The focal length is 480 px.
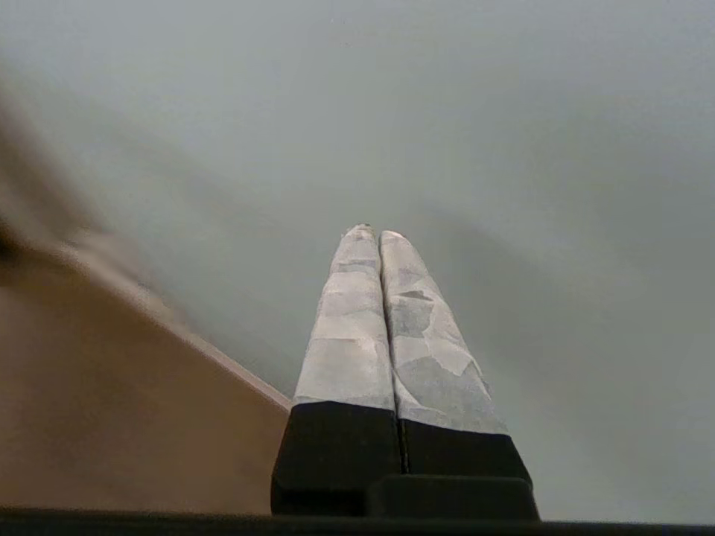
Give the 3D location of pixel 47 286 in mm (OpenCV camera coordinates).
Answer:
(-671, 41, 995)

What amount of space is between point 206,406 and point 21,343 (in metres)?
0.413

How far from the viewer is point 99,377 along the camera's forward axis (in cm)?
90.9

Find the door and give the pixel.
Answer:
[523, 149]

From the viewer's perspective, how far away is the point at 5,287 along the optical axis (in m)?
0.918

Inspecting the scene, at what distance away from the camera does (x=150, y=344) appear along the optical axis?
0.948 meters

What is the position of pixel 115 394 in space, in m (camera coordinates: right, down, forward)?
(-0.467, 0.244, 0.896)

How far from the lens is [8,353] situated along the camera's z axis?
0.921 metres

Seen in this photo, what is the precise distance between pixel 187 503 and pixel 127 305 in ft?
1.369

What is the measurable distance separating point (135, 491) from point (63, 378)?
0.271 metres

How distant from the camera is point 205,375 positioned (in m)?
0.926

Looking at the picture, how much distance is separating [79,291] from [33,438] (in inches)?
11.94

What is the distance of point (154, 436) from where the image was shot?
2.837ft

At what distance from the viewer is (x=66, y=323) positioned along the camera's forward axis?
0.959 meters

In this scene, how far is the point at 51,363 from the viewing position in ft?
3.006
